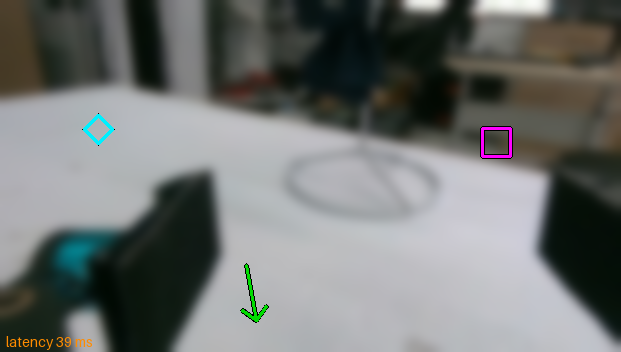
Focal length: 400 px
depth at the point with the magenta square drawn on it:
265.5 centimeters
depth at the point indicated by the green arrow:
19.6 centimeters
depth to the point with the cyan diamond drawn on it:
46.2 centimeters
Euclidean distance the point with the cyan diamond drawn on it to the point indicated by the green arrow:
36.3 centimeters
